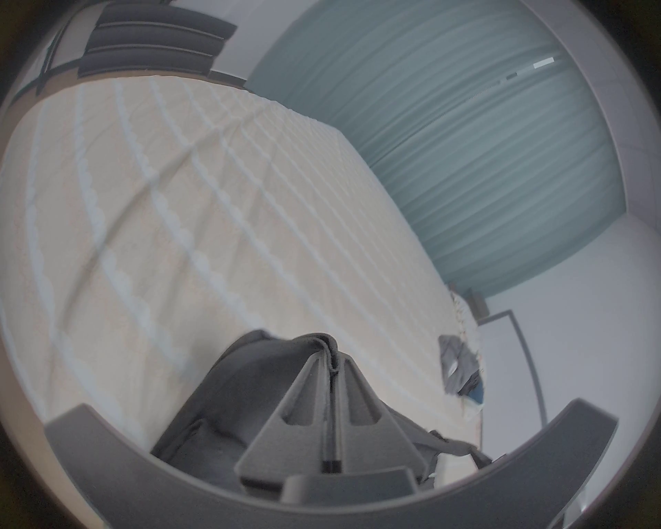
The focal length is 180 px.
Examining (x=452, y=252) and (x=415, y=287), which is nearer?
(x=415, y=287)

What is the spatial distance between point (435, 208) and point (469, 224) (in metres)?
0.323

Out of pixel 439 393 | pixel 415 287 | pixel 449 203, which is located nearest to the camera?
pixel 439 393

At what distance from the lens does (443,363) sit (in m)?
0.509

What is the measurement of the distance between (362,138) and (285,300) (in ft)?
4.852

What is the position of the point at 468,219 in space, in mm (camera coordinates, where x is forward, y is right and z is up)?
(1210, 1127, 367)

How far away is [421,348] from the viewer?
1.466ft

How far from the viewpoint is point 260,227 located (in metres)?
0.235

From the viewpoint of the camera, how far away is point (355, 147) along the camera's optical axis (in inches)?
50.10

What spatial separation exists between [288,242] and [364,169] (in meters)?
0.894

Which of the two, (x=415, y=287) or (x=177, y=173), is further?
(x=415, y=287)

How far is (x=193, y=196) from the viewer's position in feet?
0.564

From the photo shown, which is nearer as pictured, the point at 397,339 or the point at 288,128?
the point at 397,339

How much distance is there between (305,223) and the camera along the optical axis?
1.025 feet

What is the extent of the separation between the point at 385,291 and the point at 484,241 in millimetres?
1458

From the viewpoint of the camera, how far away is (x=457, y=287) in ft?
5.032

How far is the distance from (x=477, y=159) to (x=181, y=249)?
66.07 inches

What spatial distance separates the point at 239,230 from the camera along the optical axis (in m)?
0.206

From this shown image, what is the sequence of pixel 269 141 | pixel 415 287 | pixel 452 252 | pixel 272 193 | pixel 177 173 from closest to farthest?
pixel 177 173, pixel 272 193, pixel 269 141, pixel 415 287, pixel 452 252

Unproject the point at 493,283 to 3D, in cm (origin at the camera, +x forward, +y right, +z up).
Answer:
(135.0, 159.5, -18.6)

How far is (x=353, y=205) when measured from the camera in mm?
523

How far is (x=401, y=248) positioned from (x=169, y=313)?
751mm

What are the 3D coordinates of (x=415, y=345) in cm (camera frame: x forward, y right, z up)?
(42.8, 23.0, -21.6)
